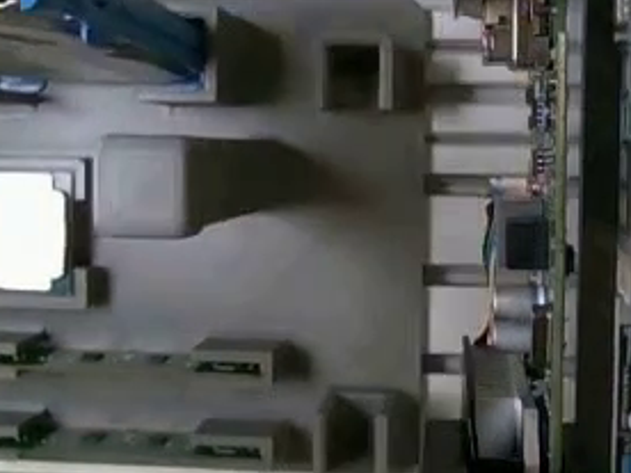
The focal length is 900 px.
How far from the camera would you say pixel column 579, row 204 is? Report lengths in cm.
36.5cm, roughly.
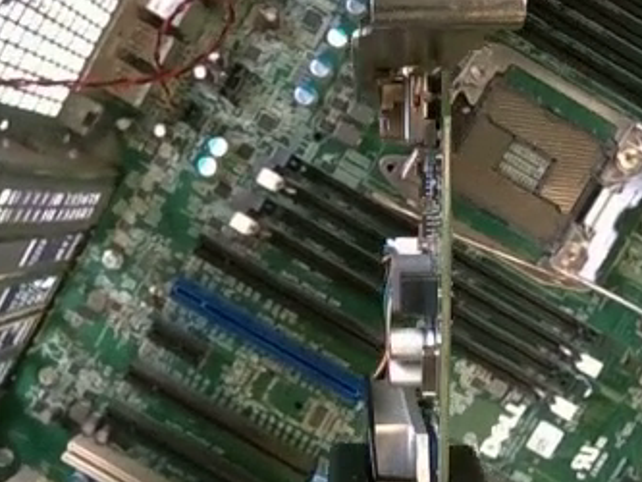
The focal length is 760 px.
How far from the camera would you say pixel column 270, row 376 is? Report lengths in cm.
32.2cm, roughly.
